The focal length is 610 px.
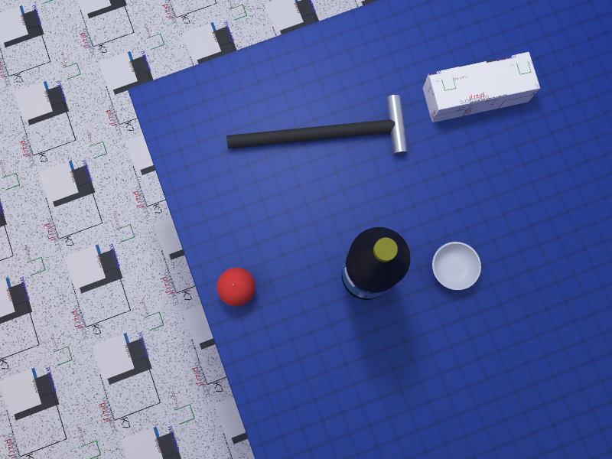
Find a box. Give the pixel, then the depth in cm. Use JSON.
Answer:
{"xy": [480, 86], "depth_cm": 108.7}

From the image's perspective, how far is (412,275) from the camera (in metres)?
1.09

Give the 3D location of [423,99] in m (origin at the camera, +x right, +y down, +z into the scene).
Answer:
(0.223, -0.246, 1.152)

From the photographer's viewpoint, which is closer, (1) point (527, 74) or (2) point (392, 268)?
(2) point (392, 268)

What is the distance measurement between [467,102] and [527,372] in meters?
0.49

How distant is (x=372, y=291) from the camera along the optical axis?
917mm

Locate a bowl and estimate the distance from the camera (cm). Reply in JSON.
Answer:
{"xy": [456, 265], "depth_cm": 108.9}

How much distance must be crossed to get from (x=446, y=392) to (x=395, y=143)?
45.0 centimetres

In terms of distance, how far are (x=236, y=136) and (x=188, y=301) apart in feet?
2.37

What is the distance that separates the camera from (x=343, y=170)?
112.9 centimetres

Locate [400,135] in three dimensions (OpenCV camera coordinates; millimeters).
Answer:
(173, -173, 1112)

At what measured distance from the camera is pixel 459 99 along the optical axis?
3.554ft

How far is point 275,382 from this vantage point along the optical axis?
106.0 cm

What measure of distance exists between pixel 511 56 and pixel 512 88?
60 mm

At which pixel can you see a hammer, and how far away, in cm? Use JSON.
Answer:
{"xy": [333, 131], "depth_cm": 111.7}

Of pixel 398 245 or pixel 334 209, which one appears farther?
pixel 334 209

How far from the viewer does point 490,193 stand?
1117 millimetres

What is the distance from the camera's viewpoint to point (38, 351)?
1682mm

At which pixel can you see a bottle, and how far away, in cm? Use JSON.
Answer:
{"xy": [375, 263], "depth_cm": 81.4}

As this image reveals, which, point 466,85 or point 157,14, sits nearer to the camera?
point 466,85

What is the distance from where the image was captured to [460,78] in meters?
1.09
